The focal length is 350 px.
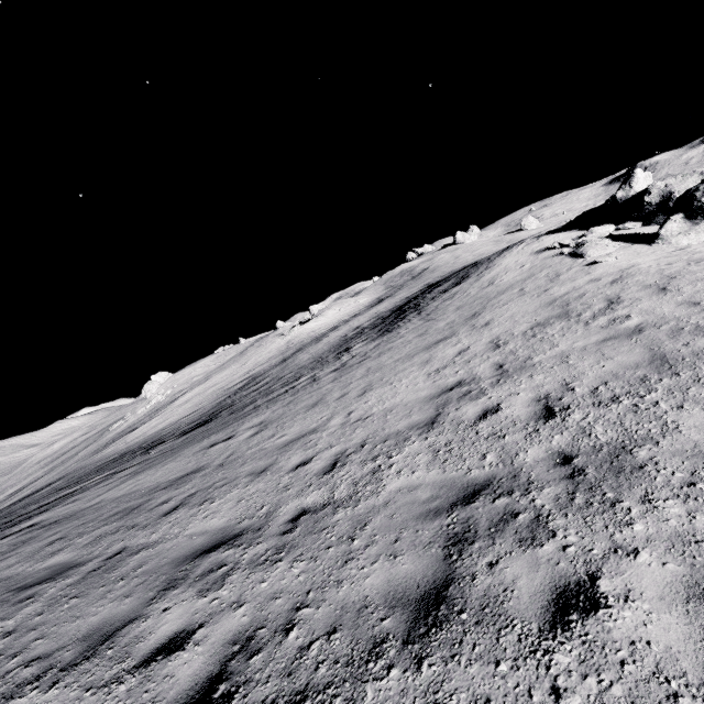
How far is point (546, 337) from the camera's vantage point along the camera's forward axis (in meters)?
9.13

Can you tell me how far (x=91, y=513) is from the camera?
10.8 m

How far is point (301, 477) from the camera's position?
7195mm

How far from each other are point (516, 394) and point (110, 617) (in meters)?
7.45

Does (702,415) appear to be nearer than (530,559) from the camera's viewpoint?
No

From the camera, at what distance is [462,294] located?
60.4 ft

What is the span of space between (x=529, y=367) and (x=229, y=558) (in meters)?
6.98

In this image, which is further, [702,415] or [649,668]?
[702,415]

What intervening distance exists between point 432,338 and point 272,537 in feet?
31.9

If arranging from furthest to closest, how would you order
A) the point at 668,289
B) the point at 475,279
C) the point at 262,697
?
the point at 475,279, the point at 668,289, the point at 262,697

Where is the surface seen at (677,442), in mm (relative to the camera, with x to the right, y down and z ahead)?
(3972, 1109, 4301)

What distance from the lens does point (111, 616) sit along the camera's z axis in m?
4.79

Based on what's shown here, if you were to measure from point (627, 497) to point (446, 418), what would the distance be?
3.60 metres

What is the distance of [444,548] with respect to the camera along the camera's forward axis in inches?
154

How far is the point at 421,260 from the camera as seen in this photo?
6875cm

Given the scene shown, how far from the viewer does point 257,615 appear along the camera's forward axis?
12.8 feet

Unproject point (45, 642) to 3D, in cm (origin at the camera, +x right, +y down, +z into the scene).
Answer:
(-410, 389, 471)

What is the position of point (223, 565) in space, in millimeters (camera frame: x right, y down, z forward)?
(-1870, 3122, 5137)

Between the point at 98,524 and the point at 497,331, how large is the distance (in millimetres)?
12506

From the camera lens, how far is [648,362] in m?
6.25

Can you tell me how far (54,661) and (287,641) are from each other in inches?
127

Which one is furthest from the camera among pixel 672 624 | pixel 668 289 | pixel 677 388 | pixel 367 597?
pixel 668 289

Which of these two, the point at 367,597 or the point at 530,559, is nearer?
the point at 530,559
